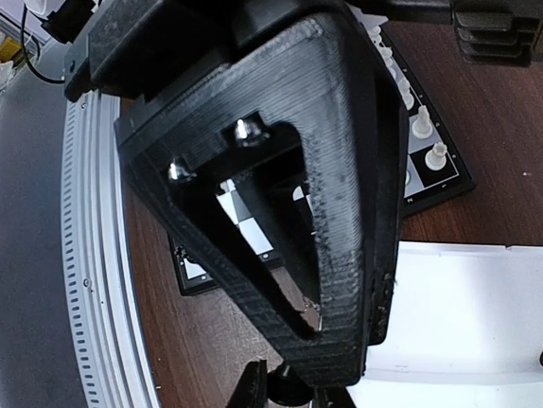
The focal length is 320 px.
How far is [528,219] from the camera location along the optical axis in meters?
0.215

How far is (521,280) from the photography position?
0.204 m

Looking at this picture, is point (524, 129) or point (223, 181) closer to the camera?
point (223, 181)

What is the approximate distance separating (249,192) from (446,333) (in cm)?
21.2

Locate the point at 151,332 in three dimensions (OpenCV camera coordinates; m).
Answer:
(-0.128, 0.136, 0.308)

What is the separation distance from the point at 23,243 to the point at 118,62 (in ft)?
1.768

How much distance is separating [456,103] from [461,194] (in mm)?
92

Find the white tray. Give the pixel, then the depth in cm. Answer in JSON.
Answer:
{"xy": [469, 303], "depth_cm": 21.6}

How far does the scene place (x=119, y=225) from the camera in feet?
1.159

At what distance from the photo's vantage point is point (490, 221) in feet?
0.747

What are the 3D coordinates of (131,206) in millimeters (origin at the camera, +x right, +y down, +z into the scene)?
(-164, 3, 354)

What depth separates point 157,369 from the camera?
29.6 cm

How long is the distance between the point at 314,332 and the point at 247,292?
1.9 centimetres

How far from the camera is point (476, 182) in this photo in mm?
228

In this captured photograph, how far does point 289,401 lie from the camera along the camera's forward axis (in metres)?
0.077

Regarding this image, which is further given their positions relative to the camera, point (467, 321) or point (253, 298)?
point (467, 321)

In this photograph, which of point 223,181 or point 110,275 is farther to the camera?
point 110,275

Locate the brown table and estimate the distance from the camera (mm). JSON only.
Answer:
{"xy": [204, 360], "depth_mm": 282}

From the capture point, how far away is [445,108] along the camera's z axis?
26.2 centimetres
